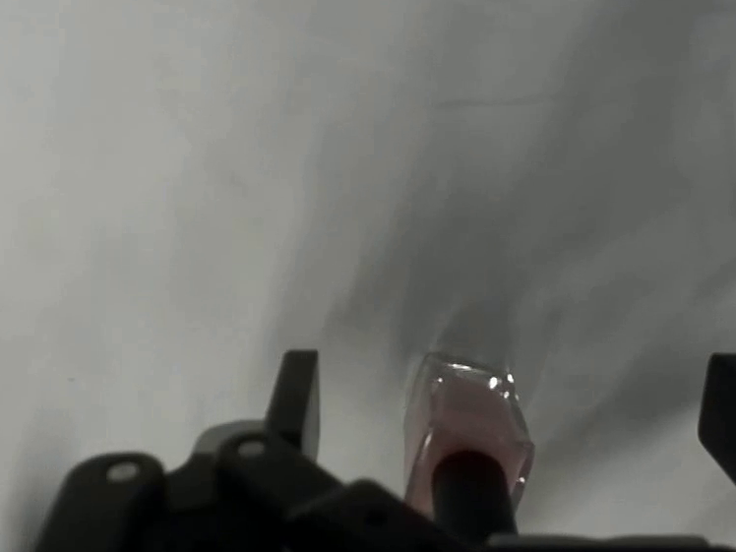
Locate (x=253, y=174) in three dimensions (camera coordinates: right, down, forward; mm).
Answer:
(-31, -28, 198)

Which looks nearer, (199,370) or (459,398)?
(459,398)

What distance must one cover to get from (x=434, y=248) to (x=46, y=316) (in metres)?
0.115

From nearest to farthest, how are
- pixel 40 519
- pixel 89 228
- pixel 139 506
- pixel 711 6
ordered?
1. pixel 139 506
2. pixel 711 6
3. pixel 89 228
4. pixel 40 519

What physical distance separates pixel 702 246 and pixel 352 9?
11.3 cm

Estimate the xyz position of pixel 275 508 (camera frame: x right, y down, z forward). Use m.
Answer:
(-0.013, 0.032, 0.100)

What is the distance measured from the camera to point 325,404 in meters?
0.216

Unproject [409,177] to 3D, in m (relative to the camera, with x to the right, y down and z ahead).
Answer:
(0.011, -0.027, 0.196)

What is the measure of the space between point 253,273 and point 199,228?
19mm

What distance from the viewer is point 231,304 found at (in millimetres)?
209

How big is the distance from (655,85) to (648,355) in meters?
0.075

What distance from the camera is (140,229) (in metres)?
0.205

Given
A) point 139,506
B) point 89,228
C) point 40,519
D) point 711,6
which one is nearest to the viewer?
point 139,506

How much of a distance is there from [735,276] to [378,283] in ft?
0.323

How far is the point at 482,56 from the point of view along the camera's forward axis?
186mm

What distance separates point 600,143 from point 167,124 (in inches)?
4.57

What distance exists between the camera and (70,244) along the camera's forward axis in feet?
0.679

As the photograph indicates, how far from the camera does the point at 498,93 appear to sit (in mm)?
189

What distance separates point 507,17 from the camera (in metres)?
0.183

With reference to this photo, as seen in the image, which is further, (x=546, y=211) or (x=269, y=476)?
(x=546, y=211)

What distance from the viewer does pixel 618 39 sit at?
0.183 meters

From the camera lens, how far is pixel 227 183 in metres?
0.199

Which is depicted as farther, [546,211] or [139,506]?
[546,211]
